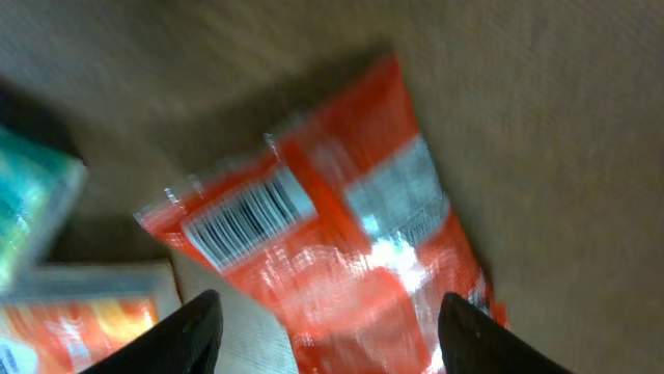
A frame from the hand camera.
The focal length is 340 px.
What gripper opening do I need for the white barcode seen at (256, 214), in mm? A rough figure will do. Write numbers in words. Answer: twenty millimetres
how long is the white barcode seen at (256, 214)
Measure in mm. A rough figure will do. Write numbers in words. Answer: forty-four millimetres
Estimate the camera's range to the red pouch. Measure in mm. A rough figure will do. Write numbers in words. Answer: one hundred twenty-six millimetres
Please tell me the depth of the white barcode seen at (256, 214) as seen from the camera. Measure in mm. A rough figure will do. Write numbers in words. Answer: one hundred twenty-one millimetres
